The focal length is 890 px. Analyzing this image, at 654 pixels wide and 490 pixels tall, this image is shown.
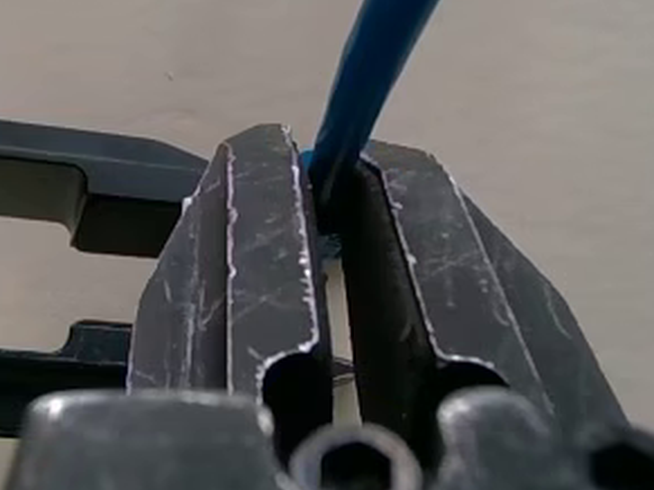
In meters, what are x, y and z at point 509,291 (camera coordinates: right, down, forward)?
(0.015, 0.004, 0.074)

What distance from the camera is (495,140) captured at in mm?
163

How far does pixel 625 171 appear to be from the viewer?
15.4cm

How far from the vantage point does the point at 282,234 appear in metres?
0.076

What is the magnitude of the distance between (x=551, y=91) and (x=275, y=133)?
0.084 metres

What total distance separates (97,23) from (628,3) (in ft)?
0.395

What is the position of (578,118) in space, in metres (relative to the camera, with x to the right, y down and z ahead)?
(0.045, -0.023, 0.159)

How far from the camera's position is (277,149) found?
3.54 inches

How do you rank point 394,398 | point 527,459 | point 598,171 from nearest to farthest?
point 527,459, point 394,398, point 598,171

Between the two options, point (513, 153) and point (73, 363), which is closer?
point (73, 363)

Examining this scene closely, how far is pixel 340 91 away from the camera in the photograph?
0.264ft

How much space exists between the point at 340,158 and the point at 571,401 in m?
0.034

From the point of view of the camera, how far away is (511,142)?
16.2 centimetres

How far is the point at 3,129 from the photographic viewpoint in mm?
129

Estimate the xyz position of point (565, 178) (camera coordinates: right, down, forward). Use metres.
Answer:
(0.042, -0.012, 0.157)

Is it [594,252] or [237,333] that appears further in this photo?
[594,252]

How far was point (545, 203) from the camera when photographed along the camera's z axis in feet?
0.516

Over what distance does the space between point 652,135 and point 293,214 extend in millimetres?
97

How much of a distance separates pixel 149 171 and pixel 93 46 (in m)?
0.084

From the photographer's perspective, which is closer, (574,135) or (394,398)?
(394,398)

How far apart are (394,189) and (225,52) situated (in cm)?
11.6

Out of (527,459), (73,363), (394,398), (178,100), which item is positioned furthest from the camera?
(178,100)

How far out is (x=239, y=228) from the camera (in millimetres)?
77
